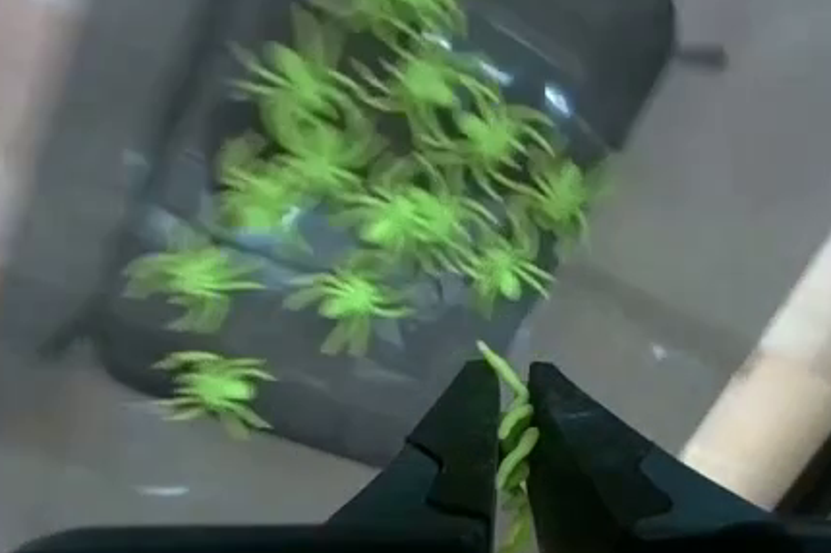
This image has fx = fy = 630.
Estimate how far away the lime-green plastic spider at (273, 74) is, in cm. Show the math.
Physical size ≈ 2.8 cm
Endpoints: (234, 85), (339, 57)
Apparent size = √((339 - 234)² + (85 - 57)²) = 109 px
Depth = focal length × physical size / apparent size = 630 × 2.8 / 109 = 16.2 cm
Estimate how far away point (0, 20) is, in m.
0.154
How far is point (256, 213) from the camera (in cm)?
17.3
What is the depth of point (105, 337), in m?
0.185
